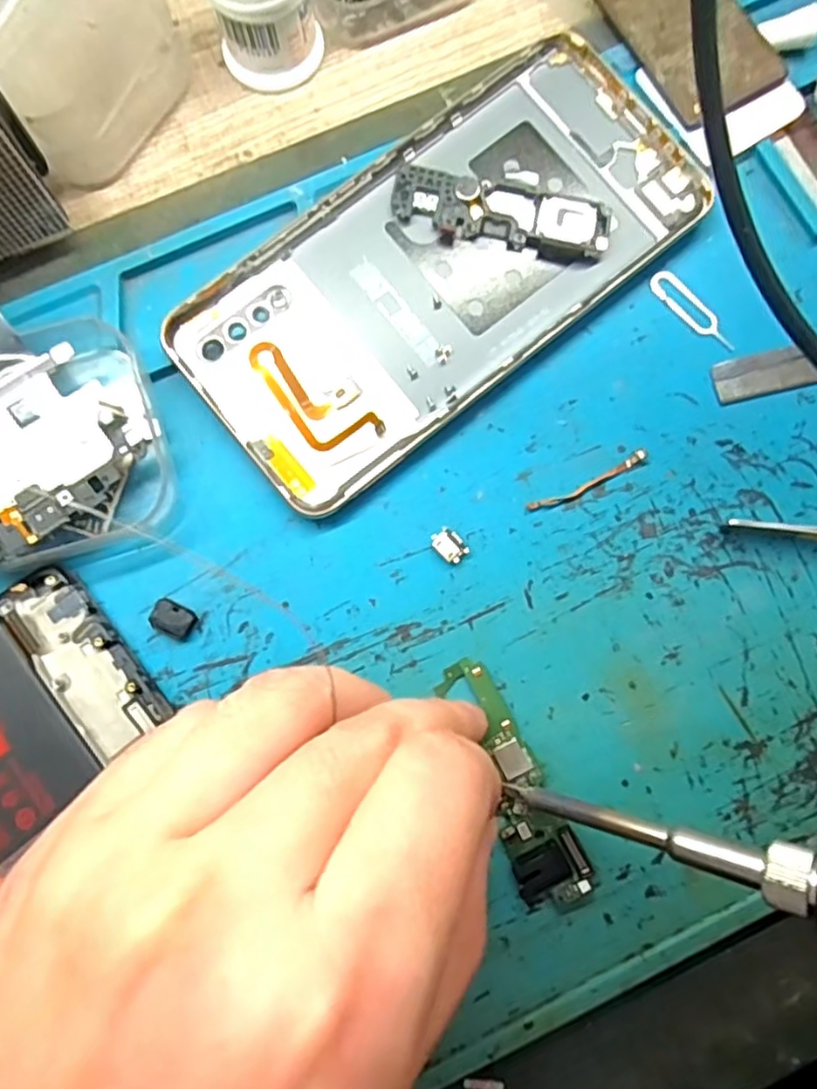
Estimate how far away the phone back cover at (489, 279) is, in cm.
20.1
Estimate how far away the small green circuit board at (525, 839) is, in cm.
17.9
